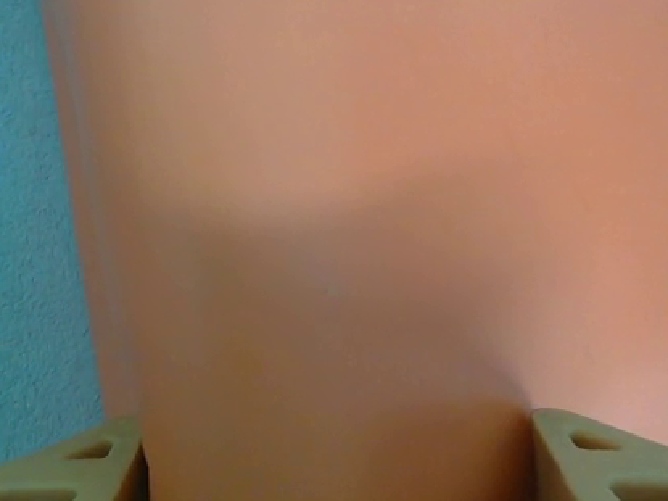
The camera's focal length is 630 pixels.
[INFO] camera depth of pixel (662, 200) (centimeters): 11.2
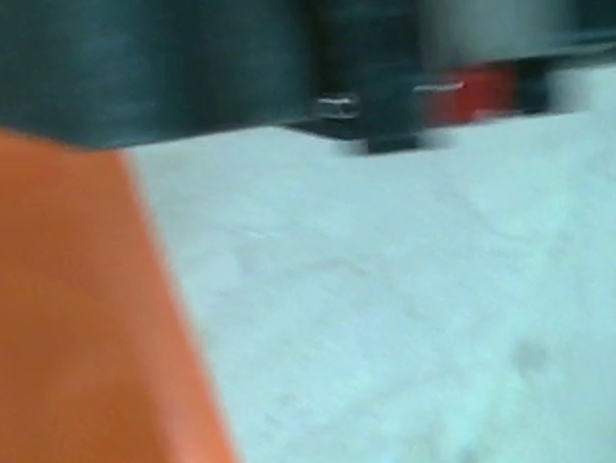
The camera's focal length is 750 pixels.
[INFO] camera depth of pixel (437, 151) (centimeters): 28.4
